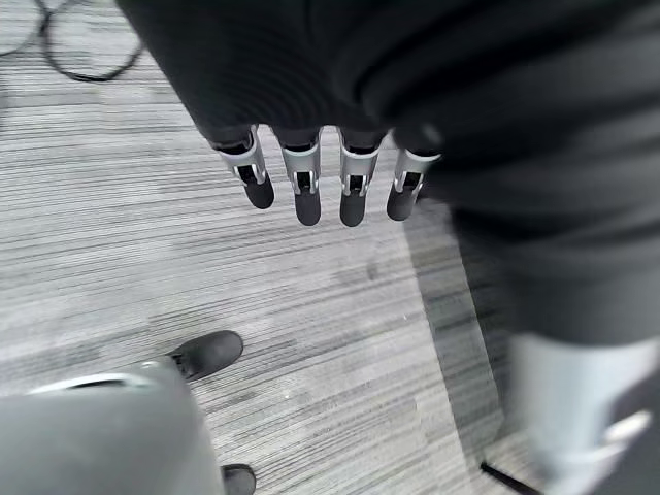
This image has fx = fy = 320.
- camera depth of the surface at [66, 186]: 518 millimetres.
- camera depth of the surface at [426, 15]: 44 millimetres.
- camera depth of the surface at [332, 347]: 638 millimetres.
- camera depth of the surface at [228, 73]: 66 millimetres.
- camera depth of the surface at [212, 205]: 589 millimetres.
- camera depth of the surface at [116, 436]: 180 millimetres.
